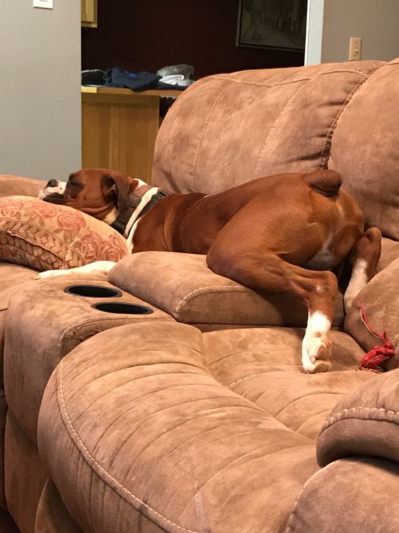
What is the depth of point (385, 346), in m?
1.906
